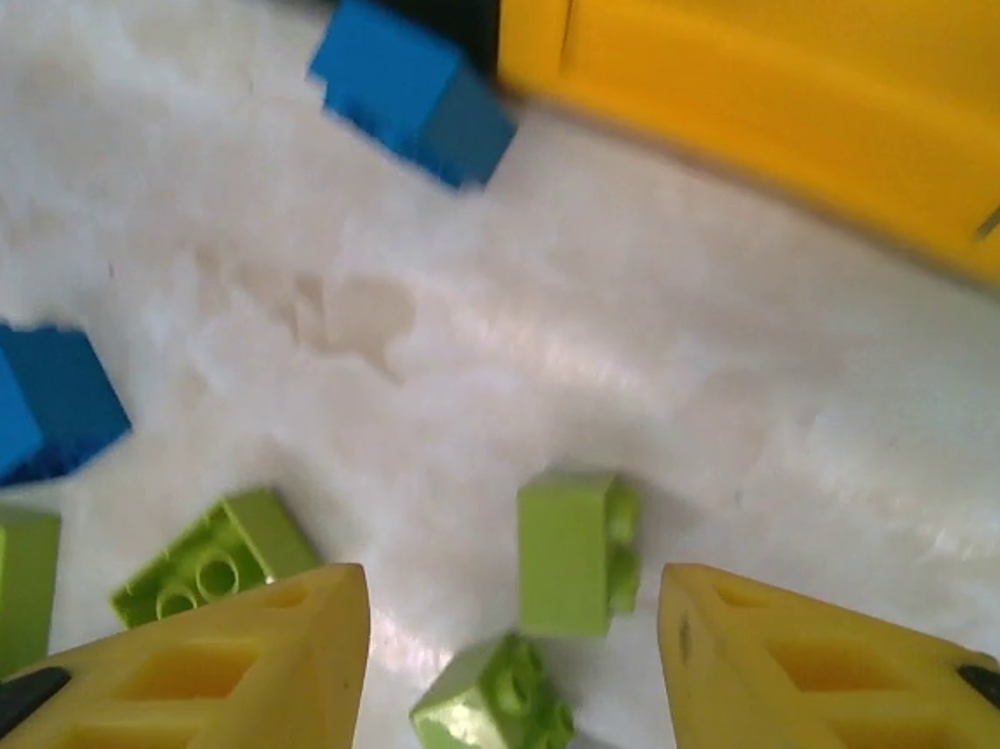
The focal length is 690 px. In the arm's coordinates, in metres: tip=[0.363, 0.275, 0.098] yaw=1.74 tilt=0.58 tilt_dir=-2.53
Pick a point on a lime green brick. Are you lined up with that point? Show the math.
Lime green brick: pixel (244, 544)
Going straight down, the gripper lands at: (582, 521)
Error right in the picture ≈ -0.093 m
Error up in the picture ≈ -0.012 m
Picture right, in the arm's axes = (cos(yaw), sin(yaw)) = (cos(1.74), sin(1.74)) = (-0.168, 0.986)
Picture up, in the arm's axes = (-sin(yaw), cos(yaw)) = (-0.986, -0.168)
Move = error right · picture right + error up · picture up = -0.093 · (-0.168, 0.986) + (-0.012) · (-0.986, -0.168) = (0.027, -0.090) m
Goal = tip + move = (0.363, 0.275) + (0.027, -0.090) = (0.390, 0.185) m
Distance to move = √(0.027² + (-0.090)²) = 0.094 m
Lined up (within 0.02 m)? 0.094 ≥ 0.02, so no
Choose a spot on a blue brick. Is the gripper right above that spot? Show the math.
Blue brick: pixel (35, 402)
Going straight down, the gripper lands at: (582, 521)
Error right in the picture ≈ -0.153 m
Error up in the picture ≈ 0.026 m
Picture right, in the arm's axes = (cos(yaw), sin(yaw)) = (cos(1.74), sin(1.74)) = (-0.168, 0.986)
Picture up, in the arm's axes = (-sin(yaw), cos(yaw)) = (-0.986, -0.168)
Move = error right · picture right + error up · picture up = -0.153 · (-0.168, 0.986) + 0.026 · (-0.986, -0.168) = (0.000, -0.155) m
Goal = tip + move = (0.363, 0.275) + (0.000, -0.155) = (0.363, 0.120) m
Distance to move = √(0.000² + (-0.155)²) = 0.155 m
Lined up (within 0.02 m)? 0.155 ≥ 0.02, so no
